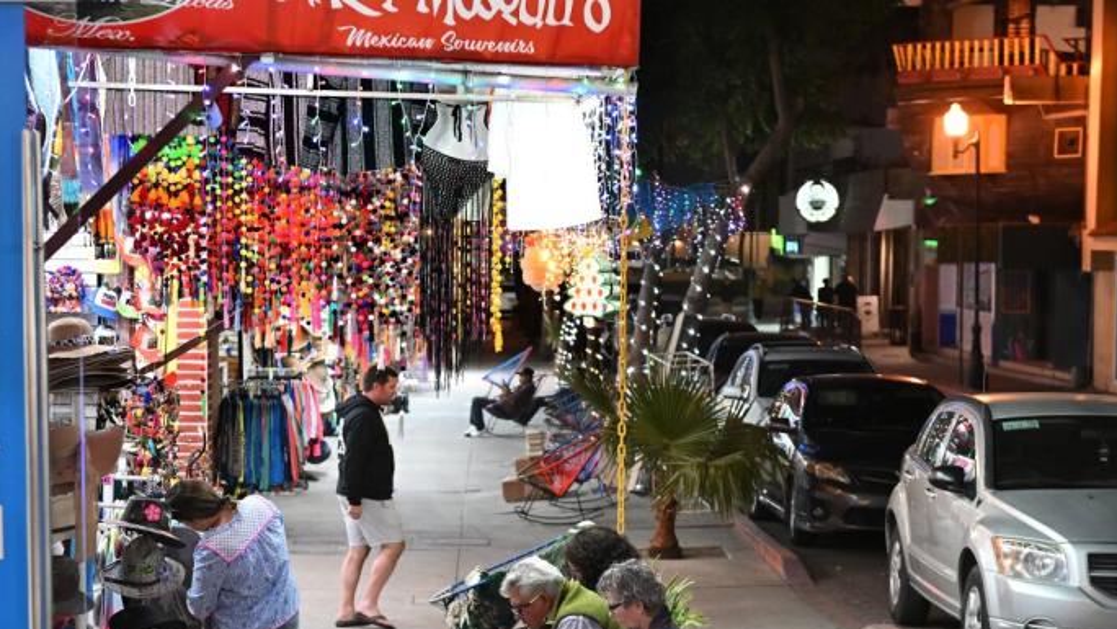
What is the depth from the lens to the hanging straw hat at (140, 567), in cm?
835.9
